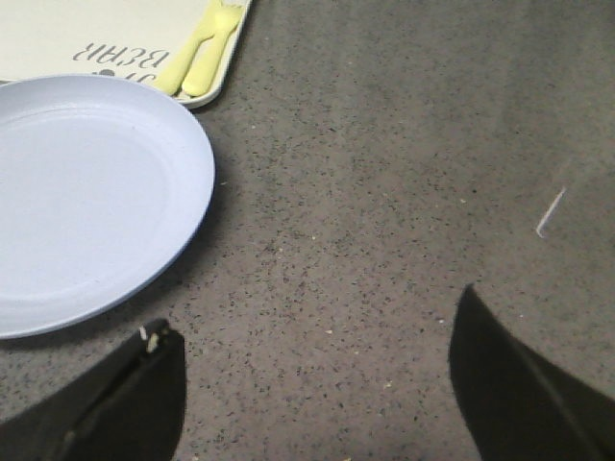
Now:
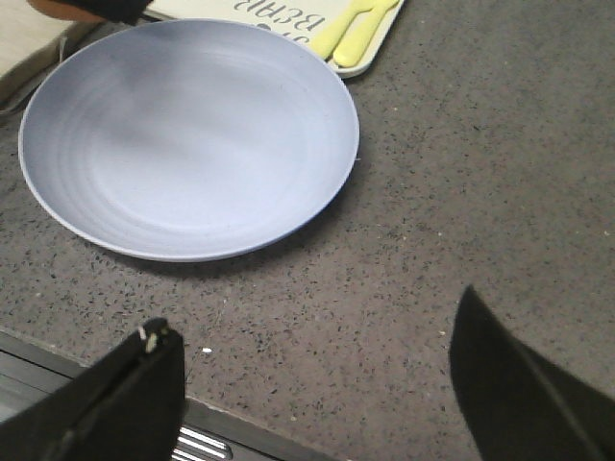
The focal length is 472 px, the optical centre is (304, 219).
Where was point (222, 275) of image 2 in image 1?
[99, 333]
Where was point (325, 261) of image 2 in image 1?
[206, 292]
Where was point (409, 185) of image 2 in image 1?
[278, 197]
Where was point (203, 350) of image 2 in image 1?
hidden
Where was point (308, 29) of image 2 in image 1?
[154, 66]
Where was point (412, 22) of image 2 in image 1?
[257, 41]
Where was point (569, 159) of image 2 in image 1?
[419, 140]
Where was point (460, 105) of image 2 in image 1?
[314, 110]
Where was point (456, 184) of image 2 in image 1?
[322, 186]
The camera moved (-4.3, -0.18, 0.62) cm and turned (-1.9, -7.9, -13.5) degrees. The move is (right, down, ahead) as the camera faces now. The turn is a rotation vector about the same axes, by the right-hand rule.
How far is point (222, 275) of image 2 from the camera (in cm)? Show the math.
Same point in image 1: (99, 333)
Lens distortion: small
Corrected for the turn = (99, 333) rotated by (1.9, 7.9, 13.5) degrees = (155, 271)
Disparity in x = 155 - 222 = -67 px
Pixels from centre = 155 - 304 = -149 px
Depth = (focal length × move right - pixels from centre × move ahead) / disparity = (472 × (-4.3) - (-149) × 0.62) / (-67) = (-2029.6 - (-92.38)) / (-67) = -1937.22 / (-67) = 28.9 cm
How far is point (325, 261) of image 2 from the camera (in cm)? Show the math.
Same point in image 1: (206, 292)
Lens distortion: small
Corrected for the turn = (206, 292) rotated by (1.9, 7.9, 13.5) degrees = (260, 258)
Disparity in x = 260 - 325 = -65 px
Pixels from centre = 260 - 304 = -44 px
Depth = (focal length × move right - pixels from centre × move ahead) / disparity = (472 × (-4.3) - (-44) × 0.62) / (-65) = (-2029.6 - (-27.28)) / (-65) = -2002.32 / (-65) = 30.8 cm
